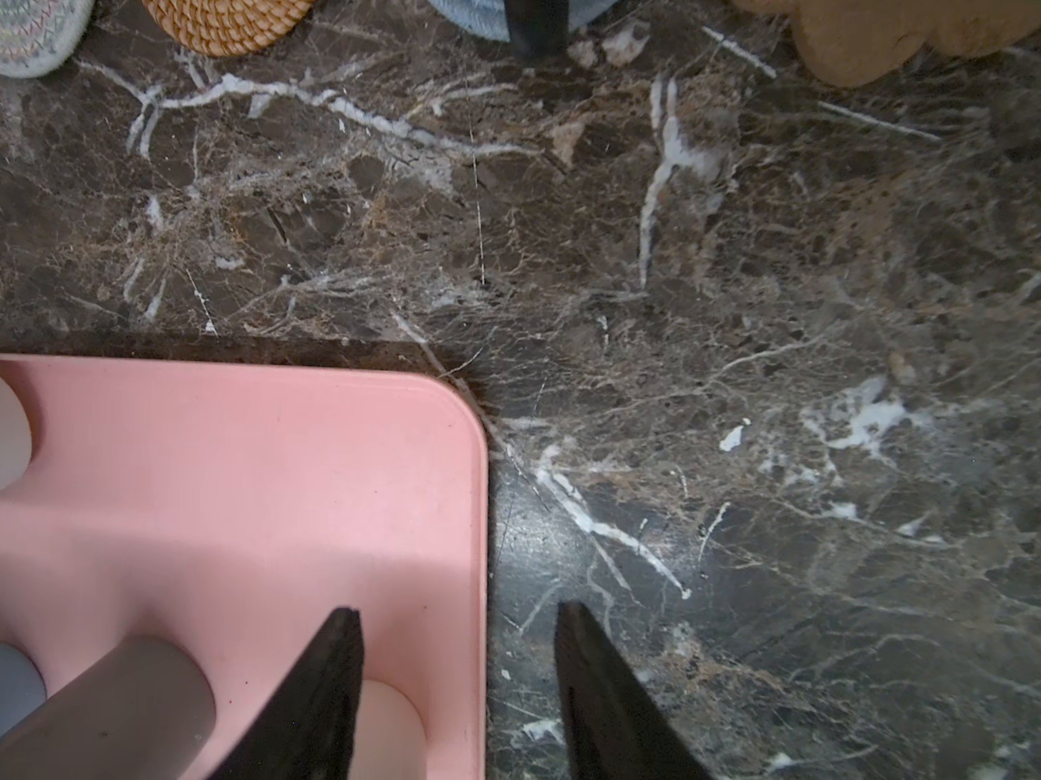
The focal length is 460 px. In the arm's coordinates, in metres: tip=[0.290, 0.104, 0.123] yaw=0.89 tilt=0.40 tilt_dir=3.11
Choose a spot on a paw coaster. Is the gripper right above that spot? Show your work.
Paw coaster: at (864, 32)
Where the gripper would land: (517, 451)
Error right in the picture ≈ 0.110 m
Error up in the picture ≈ 0.145 m
Picture right, in the arm's axes = (cos(yaw), sin(yaw)) = (cos(0.89), sin(0.89)) = (0.629, 0.777)
Picture up, in the arm's axes = (-sin(yaw), cos(yaw)) = (-0.777, 0.629)
Move = error right × picture right + error up × picture up = 0.110 × (0.629, 0.777) + 0.145 × (-0.777, 0.629) = (-0.043, 0.177) m
Target = tip + move = (0.290, 0.104) + (-0.043, 0.177) = (0.247, 0.281) m
Length of the move = √((-0.043)² + 0.177²) = 0.182 m
Lined up (within 0.02 m)? 0.182 ≥ 0.02, so no
